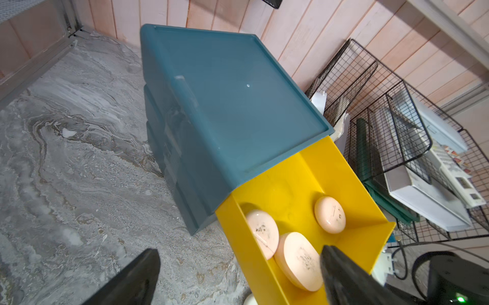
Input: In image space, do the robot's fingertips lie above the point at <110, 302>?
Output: Yes.
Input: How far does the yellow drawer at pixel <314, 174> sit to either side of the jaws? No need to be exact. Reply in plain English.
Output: The left-right offset of the yellow drawer at pixel <314, 174> with respect to the end effector is 12 cm to the right.
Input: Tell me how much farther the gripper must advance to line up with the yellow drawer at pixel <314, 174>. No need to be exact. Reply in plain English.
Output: Projected onto the approach axis, the distance from the fingertips to the yellow drawer at pixel <314, 174> comes to 17 cm.
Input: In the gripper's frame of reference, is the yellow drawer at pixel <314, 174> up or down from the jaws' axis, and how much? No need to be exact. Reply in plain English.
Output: For the arm to point straight at the yellow drawer at pixel <314, 174>, its up/down shift in the end effector's frame is 6 cm down.
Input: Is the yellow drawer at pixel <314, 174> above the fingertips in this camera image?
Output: Yes.
